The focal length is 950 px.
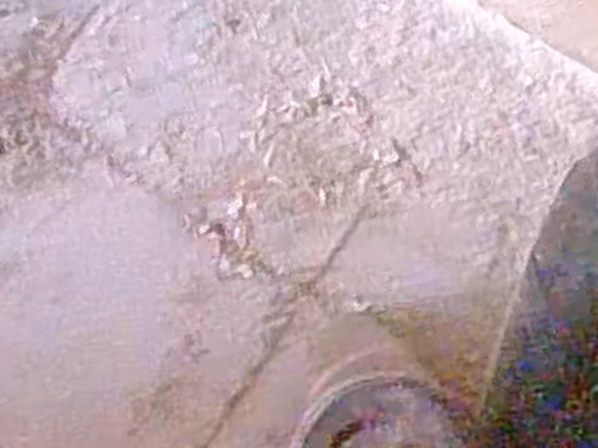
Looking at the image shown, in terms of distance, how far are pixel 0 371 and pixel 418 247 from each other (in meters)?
0.388

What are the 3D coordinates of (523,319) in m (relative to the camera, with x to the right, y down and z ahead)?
(0.085, 0.036, 0.373)

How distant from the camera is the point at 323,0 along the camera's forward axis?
0.851 metres

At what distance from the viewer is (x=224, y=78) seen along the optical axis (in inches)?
33.52

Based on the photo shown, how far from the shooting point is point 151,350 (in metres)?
0.834

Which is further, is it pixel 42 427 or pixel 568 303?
pixel 42 427

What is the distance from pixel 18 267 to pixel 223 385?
8.51 inches

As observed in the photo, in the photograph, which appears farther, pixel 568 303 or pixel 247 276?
pixel 247 276

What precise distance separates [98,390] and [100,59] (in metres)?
0.298

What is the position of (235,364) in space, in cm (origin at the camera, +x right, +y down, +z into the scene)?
(-5.5, 12.0, 82.6)

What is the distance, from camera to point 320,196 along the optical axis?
84.0 cm

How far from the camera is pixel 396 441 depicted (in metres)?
0.337

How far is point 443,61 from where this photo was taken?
32.89 inches

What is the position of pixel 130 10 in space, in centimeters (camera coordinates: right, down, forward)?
(-15.5, -19.7, 86.0)

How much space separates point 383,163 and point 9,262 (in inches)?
13.76

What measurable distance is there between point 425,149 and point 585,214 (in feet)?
1.511

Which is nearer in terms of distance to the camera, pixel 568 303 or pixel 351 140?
pixel 568 303

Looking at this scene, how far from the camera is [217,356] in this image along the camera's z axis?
0.826m

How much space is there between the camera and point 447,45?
0.834 meters

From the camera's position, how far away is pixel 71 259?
0.853 m

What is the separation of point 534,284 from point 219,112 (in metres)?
0.513
